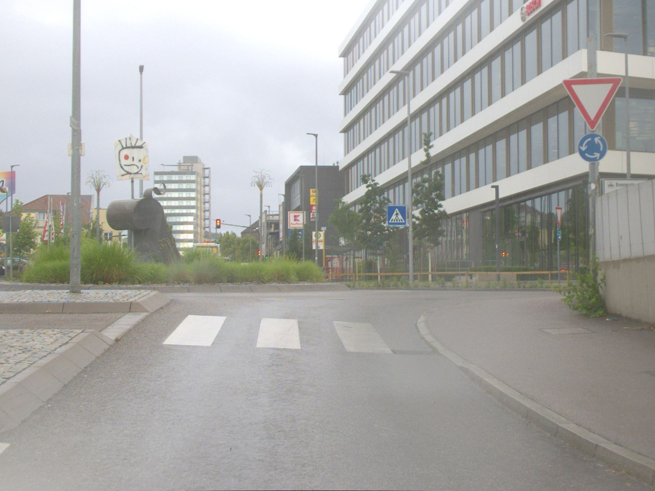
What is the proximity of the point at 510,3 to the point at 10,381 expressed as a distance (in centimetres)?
530

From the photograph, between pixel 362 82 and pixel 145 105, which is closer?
pixel 145 105

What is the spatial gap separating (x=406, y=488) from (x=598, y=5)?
5.39 meters

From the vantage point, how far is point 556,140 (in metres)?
12.1

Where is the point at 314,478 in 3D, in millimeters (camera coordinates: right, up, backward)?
(-80, -1371, -8322)

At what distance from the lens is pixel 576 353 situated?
14930 mm

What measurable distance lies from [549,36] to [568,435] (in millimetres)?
3714

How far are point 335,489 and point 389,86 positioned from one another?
45032 mm

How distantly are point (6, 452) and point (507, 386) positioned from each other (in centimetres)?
473

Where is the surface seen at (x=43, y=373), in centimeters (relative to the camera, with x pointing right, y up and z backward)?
(-198, -89, -975)

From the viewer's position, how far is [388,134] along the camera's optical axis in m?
52.8

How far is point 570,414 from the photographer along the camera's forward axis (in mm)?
10507

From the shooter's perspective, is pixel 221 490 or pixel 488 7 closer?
pixel 221 490

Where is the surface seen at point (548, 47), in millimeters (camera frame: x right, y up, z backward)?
(1878, 1677, -11963)

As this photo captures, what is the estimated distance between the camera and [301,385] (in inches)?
500

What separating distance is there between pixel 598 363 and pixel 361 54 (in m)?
39.3

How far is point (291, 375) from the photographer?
42.5 ft

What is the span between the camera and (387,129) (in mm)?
52752

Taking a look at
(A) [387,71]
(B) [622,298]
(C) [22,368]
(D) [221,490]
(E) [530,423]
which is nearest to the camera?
(D) [221,490]

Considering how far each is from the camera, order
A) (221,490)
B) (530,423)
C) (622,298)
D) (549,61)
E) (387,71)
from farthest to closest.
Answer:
(387,71)
(622,298)
(549,61)
(530,423)
(221,490)

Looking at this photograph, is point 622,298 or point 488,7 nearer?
point 488,7

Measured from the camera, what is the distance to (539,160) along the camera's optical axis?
12.0 meters

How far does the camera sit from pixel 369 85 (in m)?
53.0
